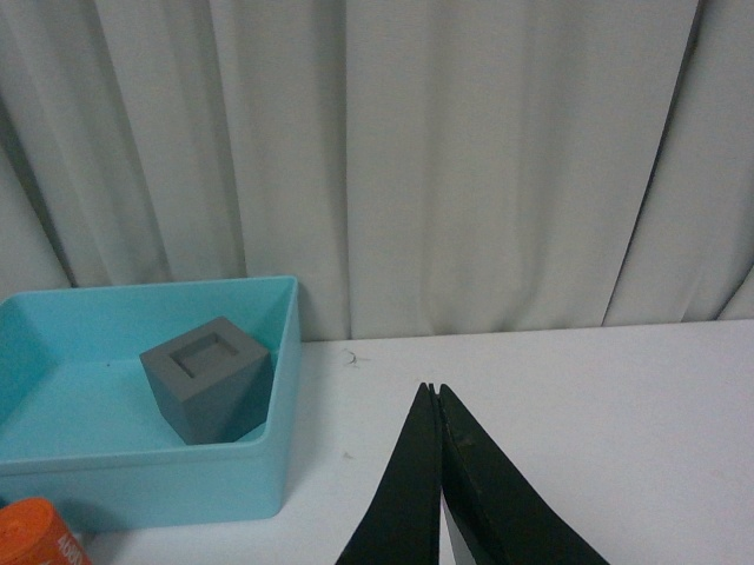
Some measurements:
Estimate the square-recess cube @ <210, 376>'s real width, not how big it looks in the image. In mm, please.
119 mm
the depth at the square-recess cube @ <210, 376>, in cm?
Looks like 41.8 cm.
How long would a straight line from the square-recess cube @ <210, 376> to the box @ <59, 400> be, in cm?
Just about 22.6 cm.
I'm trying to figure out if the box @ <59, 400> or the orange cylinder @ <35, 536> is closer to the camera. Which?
Should be the orange cylinder.
